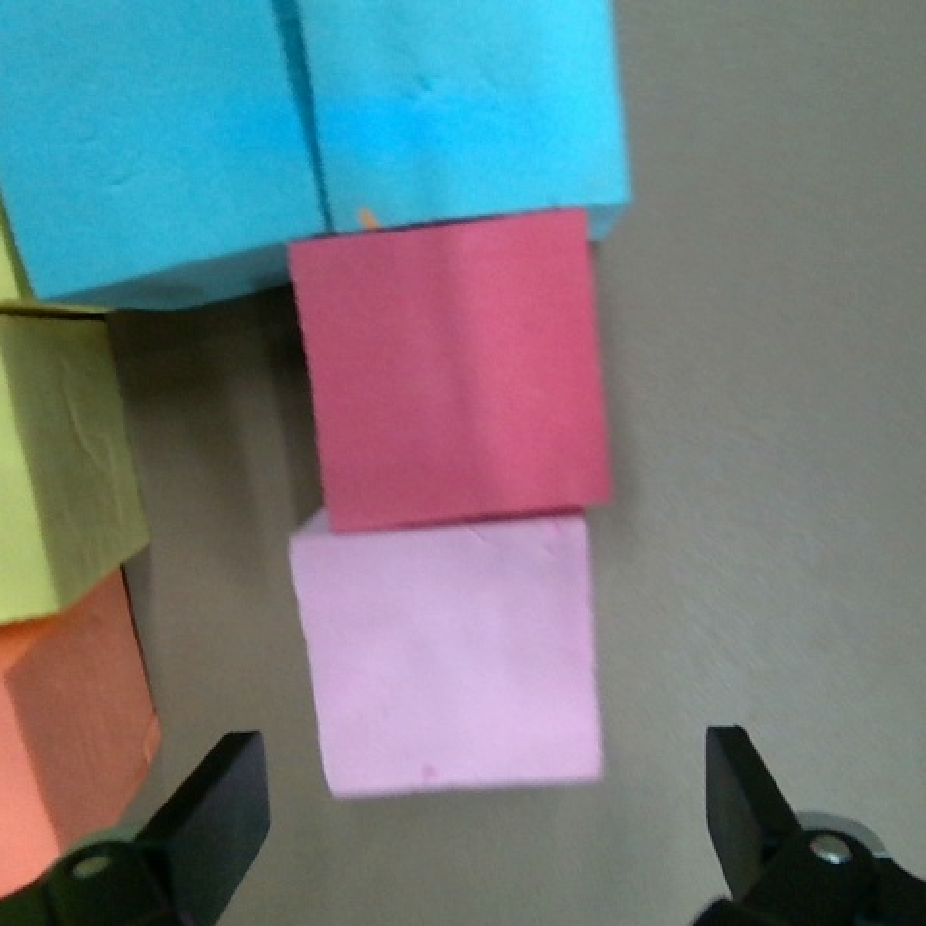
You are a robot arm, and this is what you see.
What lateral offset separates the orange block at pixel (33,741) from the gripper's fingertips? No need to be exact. 10 centimeters left
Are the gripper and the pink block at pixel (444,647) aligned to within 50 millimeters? yep
